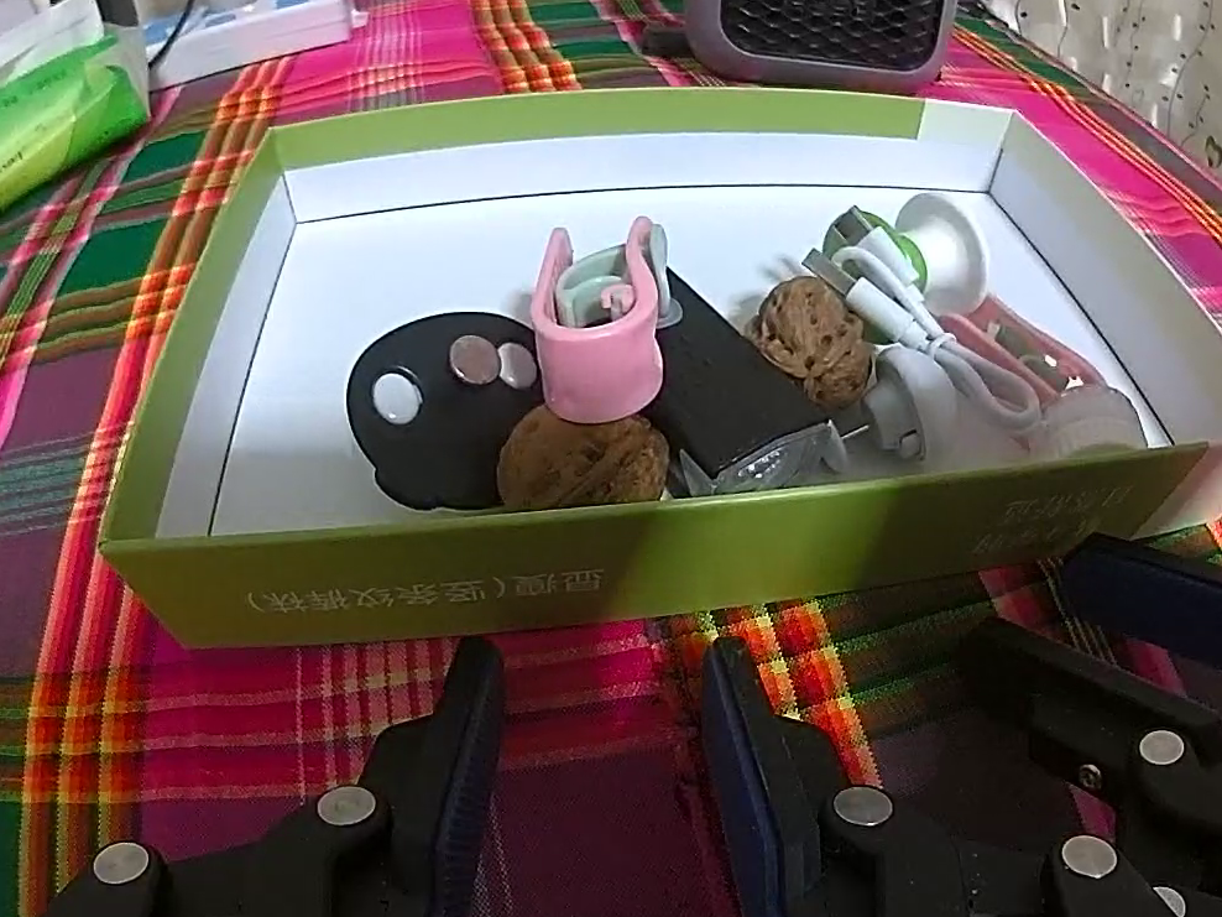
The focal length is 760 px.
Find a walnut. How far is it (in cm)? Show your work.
Position in the image: (810, 338)
Endpoints: (769, 293), (866, 388)
Apparent size = √((866 - 769)² + (388 - 293)²) = 136 px
Physical size ≈ 2.8 cm
Depth = focal length · physical size / apparent size = 760 · 2.8 / 136 = 15.6 cm
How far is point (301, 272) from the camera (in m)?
0.20
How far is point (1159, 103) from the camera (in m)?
0.62
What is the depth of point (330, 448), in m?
0.16
